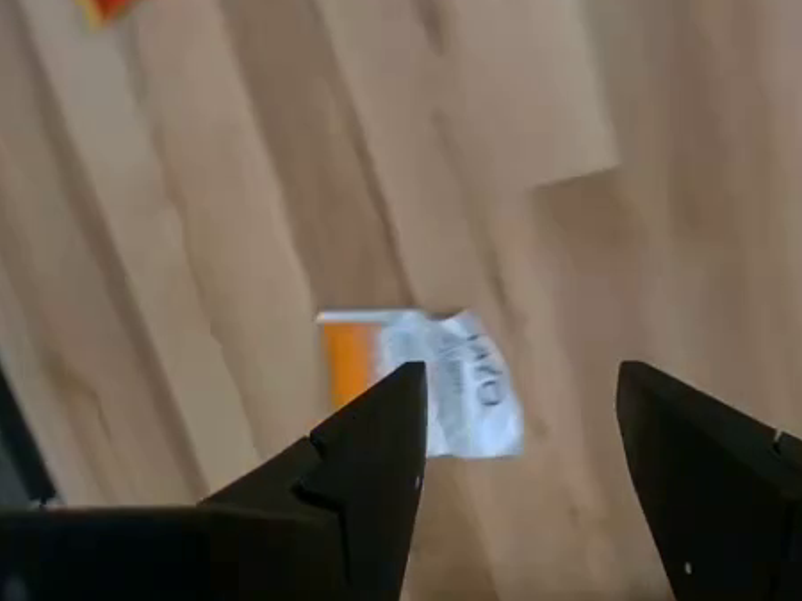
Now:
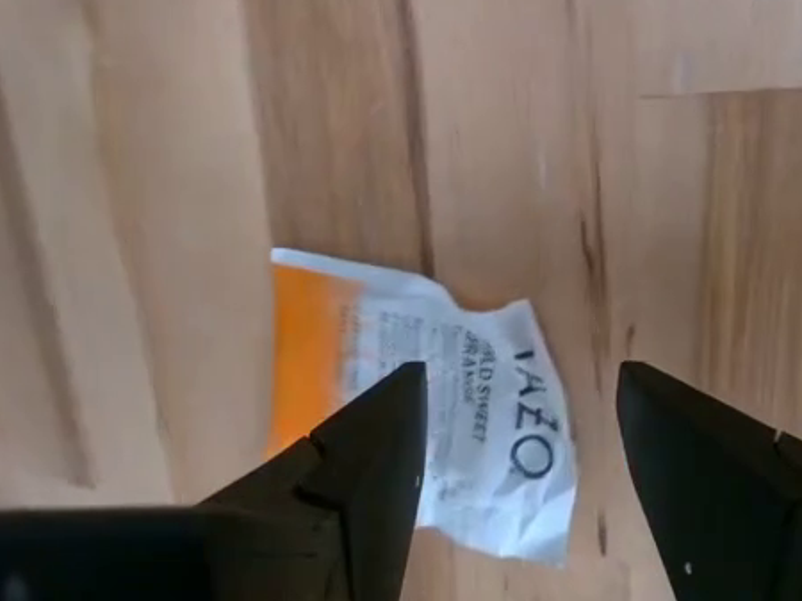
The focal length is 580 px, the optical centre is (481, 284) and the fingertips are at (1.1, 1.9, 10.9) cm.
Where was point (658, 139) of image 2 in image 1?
[514, 212]
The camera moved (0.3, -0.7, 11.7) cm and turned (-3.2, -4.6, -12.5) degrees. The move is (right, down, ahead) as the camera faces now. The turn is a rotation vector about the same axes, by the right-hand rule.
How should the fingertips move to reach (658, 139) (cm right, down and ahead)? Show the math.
Match in image 1: (514, 212)
Lens distortion: small
With the camera's turn undone = (514, 212) rotated by (3.2, 4.6, 12.5) degrees = (580, 192)
Shift in x = 580 - 658 = -78 px
Pixels from centre = 580 - 481 = 99 px
Depth = (focal length · move right - pixels from centre · move ahead) / shift = (580 · 0.3 - 99 · 11.7) / (-78) = (174 - 1158.3) / (-78) = -984.3 / (-78) = 12.6 cm
Right of the camera = (x - centre x) · depth / focal length = (658 - 481) · 12.6 / 580 = 3.8 cm
Down from the camera = (y - centre y) · depth / focal length = (139 - 284) · 12.6 / 580 = -3.1 cm
Offset = (right, down, depth) - fingertips = (3.8, -3.1, 12.6) - (1.1, 1.9, 10.9) = (2.7, -5.0, 1.7) cm
Between the fingers? no
